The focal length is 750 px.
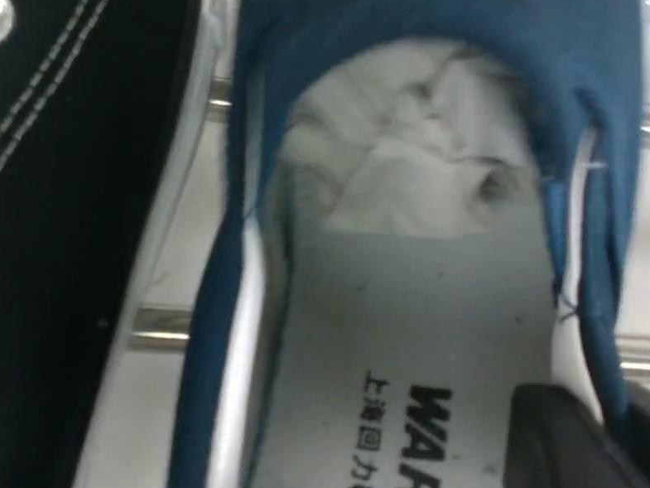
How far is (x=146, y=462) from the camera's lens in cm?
21.6

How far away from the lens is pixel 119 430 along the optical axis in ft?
0.72

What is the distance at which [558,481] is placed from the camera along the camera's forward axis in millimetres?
91

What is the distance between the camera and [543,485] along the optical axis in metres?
0.09

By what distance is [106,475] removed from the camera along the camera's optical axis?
21.5cm

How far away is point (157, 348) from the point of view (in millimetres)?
225

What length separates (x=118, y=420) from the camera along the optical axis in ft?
0.72

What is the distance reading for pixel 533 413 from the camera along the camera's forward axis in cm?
10.7

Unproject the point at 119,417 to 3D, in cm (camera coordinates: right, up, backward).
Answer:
(-6.1, -5.2, -21.9)

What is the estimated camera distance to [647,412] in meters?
0.10
